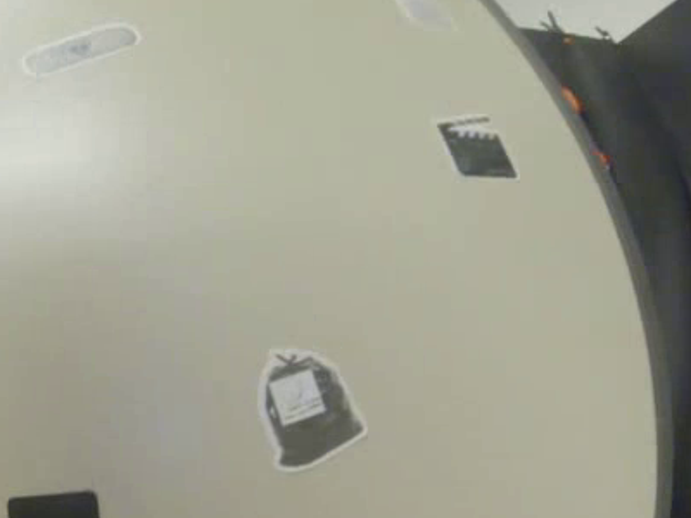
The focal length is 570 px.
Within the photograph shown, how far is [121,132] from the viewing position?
0.765ft

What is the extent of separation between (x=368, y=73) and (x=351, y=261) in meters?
0.132

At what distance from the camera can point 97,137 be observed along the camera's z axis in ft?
0.749

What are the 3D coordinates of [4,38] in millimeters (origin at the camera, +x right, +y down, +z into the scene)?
(-158, -146, 242)

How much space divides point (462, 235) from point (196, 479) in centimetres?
17.1

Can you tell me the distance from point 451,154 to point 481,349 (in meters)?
0.112

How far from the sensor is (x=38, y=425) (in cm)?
16.6

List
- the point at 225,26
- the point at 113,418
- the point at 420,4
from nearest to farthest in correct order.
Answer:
the point at 113,418 → the point at 225,26 → the point at 420,4

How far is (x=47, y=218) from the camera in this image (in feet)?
0.666

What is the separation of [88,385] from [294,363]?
0.254 feet

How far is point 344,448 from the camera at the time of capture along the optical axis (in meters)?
0.203

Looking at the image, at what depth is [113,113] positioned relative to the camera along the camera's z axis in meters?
0.237

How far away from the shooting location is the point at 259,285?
0.721ft

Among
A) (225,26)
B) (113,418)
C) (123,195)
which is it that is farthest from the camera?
(225,26)

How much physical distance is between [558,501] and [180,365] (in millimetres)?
184

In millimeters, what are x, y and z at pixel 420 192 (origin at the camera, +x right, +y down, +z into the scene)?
(37, -36, 269)

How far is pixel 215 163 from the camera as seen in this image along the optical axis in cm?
24.0

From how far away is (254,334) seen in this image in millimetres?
210

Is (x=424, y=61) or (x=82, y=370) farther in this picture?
(x=424, y=61)

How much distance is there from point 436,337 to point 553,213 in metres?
0.120

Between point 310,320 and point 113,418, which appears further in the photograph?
point 310,320

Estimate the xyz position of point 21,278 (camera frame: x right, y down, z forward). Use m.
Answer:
(-0.120, 0.005, 0.188)
